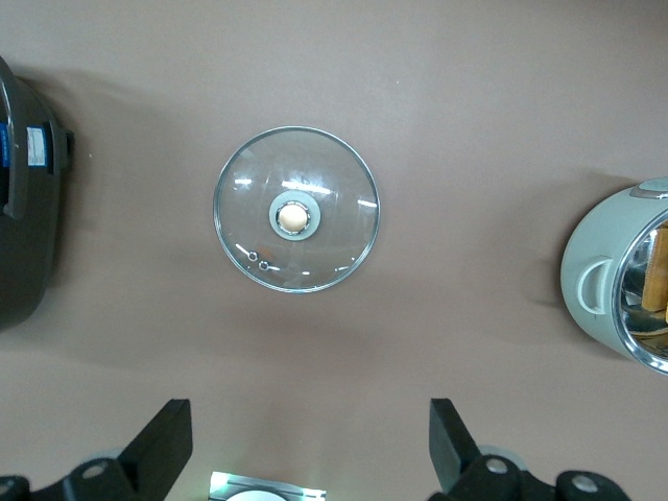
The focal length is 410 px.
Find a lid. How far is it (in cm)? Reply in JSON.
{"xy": [297, 204], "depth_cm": 54.0}
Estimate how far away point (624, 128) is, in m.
0.572
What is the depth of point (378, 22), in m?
0.540
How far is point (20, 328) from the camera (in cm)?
61.6
